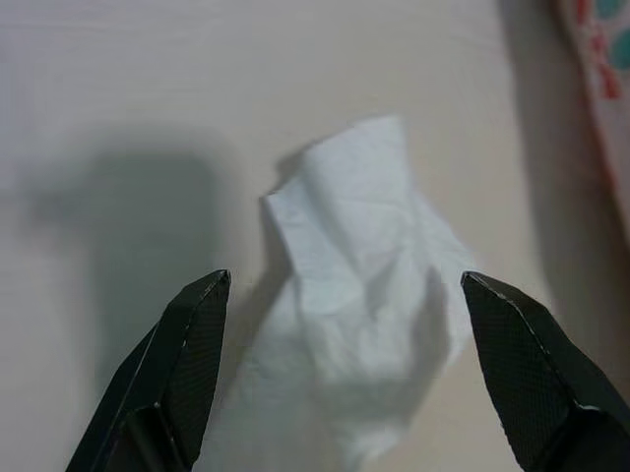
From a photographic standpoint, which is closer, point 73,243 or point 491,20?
point 73,243

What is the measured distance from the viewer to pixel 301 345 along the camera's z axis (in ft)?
0.374

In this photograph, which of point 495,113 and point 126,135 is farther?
point 495,113

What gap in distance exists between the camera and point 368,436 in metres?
0.108

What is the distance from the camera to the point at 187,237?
0.147m

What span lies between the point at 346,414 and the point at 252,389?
0.029 m

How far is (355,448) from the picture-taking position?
0.356 ft

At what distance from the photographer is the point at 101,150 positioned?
5.97 inches

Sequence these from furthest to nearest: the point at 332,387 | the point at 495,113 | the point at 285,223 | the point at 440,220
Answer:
the point at 495,113 → the point at 440,220 → the point at 285,223 → the point at 332,387

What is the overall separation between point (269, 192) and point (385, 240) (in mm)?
55

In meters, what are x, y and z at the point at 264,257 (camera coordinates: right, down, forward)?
(-0.019, 0.009, 0.145)

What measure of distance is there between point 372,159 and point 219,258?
0.214 feet

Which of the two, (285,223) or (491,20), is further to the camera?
(491,20)

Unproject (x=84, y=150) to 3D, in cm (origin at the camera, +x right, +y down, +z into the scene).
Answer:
(-8.9, -3.1, 15.1)

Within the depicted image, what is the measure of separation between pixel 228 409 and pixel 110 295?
0.193 feet

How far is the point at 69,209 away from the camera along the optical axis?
0.145m

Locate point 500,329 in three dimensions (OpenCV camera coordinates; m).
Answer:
(0.041, 0.022, 0.090)

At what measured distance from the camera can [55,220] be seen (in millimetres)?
143

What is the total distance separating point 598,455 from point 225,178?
0.134 meters

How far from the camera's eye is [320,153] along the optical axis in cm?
12.5

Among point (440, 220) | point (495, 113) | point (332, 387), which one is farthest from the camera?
point (495, 113)

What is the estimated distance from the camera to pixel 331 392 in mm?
110

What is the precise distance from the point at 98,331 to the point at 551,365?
0.134m
